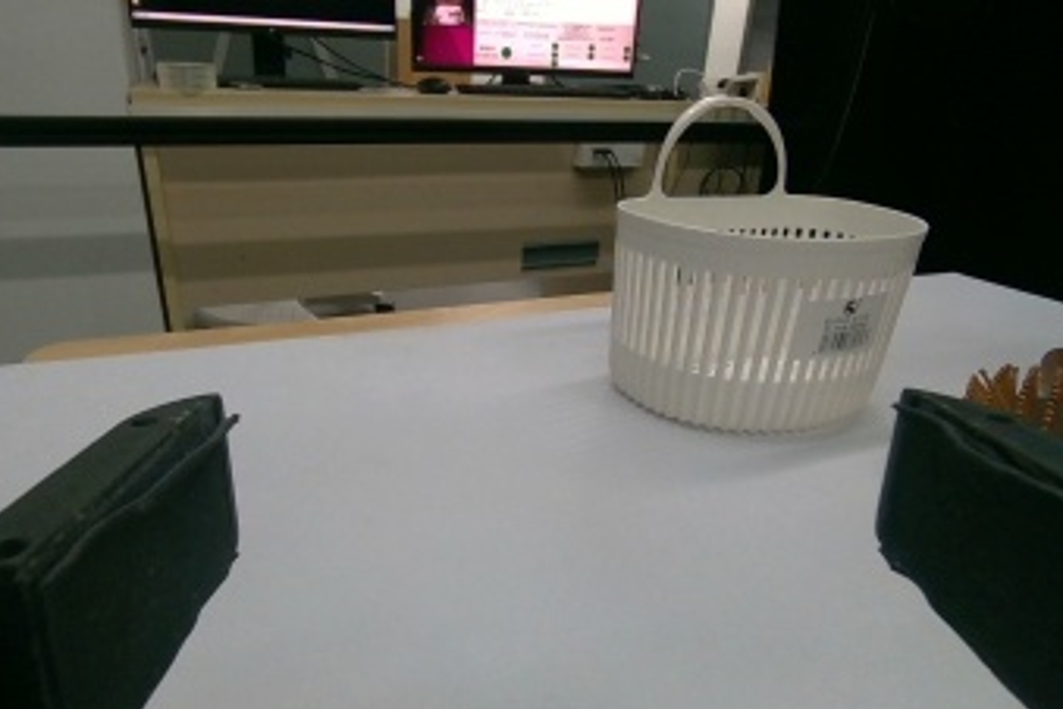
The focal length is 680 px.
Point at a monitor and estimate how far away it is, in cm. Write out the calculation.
Pixel: (512, 39)
Endpoints: (412, 42), (634, 42)
Span in pixels = 634 - 412 = 222 px
Real span ≈ 60.3 cm
Distance = focal length · real span / span in pixels = 680 · 60.3 / 222 = 184.7 cm
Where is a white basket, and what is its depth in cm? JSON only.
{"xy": [763, 280], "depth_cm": 30.5}
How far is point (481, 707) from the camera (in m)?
0.189
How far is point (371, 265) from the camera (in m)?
1.530
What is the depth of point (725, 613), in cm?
22.7
